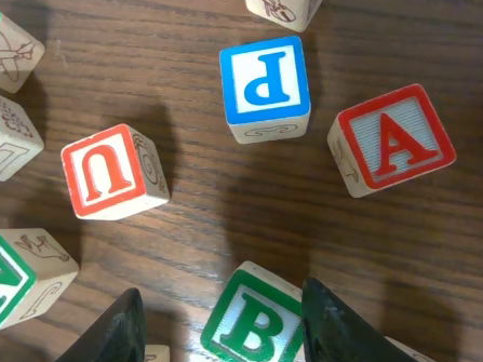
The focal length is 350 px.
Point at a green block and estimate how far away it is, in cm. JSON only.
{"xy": [253, 330], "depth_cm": 11.6}
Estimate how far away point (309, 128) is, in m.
0.150
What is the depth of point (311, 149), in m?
0.149
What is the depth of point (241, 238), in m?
0.150
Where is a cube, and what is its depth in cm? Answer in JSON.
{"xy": [267, 105], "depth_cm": 12.4}
